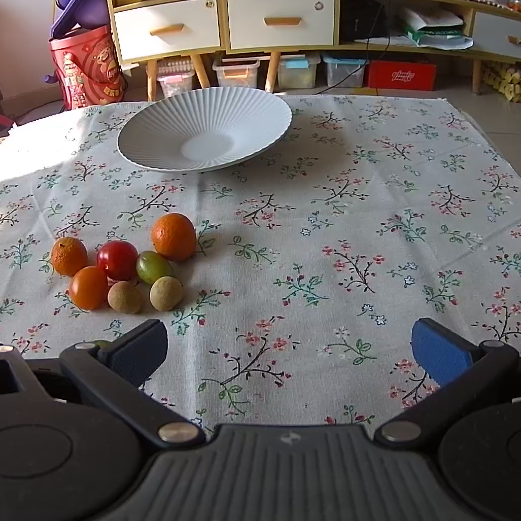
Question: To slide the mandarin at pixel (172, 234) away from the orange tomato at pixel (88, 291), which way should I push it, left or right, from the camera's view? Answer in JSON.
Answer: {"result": "right"}

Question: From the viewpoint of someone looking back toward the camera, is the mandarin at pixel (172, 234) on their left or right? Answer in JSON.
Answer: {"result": "right"}

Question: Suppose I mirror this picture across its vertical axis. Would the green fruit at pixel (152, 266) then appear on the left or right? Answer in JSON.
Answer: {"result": "right"}

